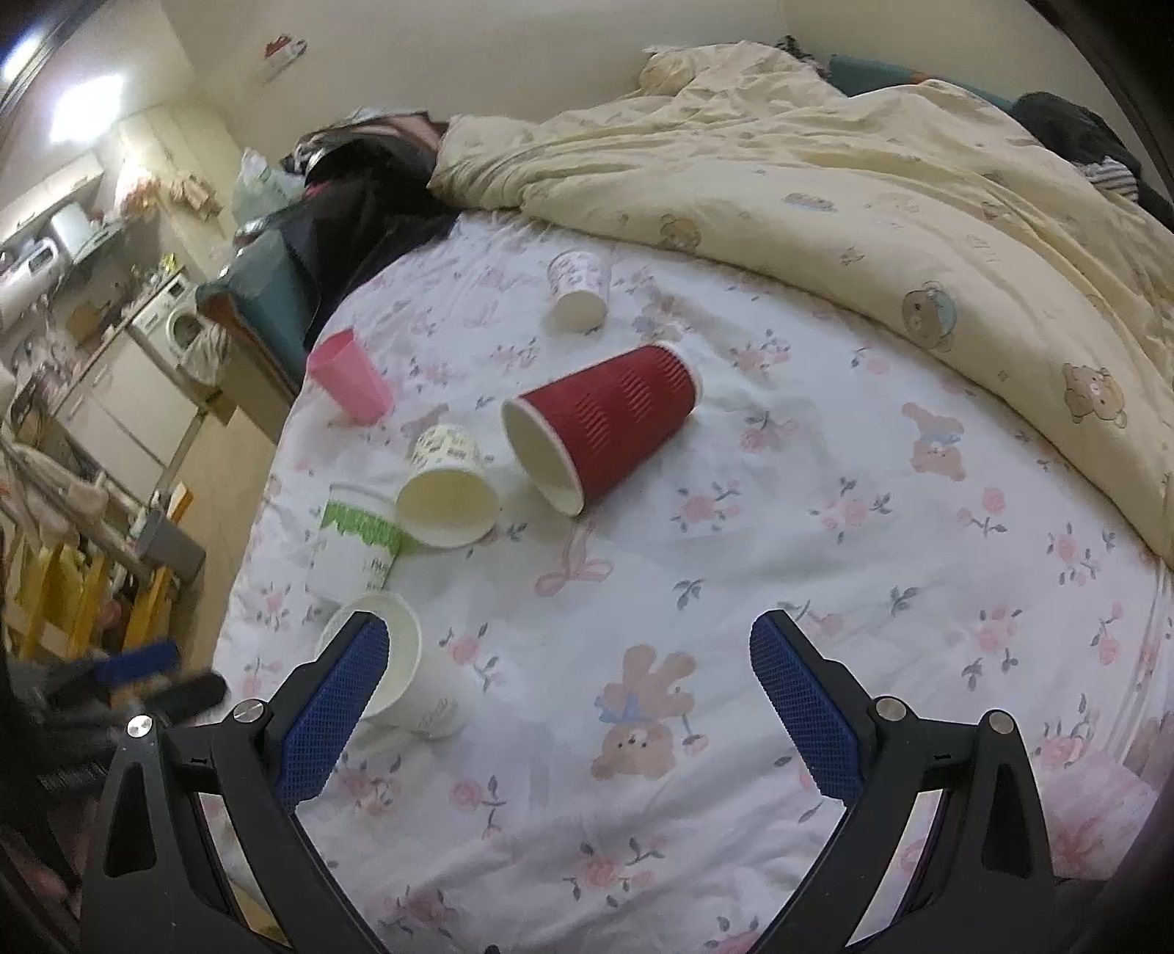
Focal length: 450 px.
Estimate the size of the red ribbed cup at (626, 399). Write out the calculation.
True span ≈ 13.8 cm
Endpoints: (524, 469), (684, 361)
Apparent span = √((684 - 524)² + (469 - 361)²) = 193 px
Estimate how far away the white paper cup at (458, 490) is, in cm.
31.0
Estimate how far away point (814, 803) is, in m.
0.155
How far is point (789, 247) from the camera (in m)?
0.335
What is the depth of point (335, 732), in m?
0.078
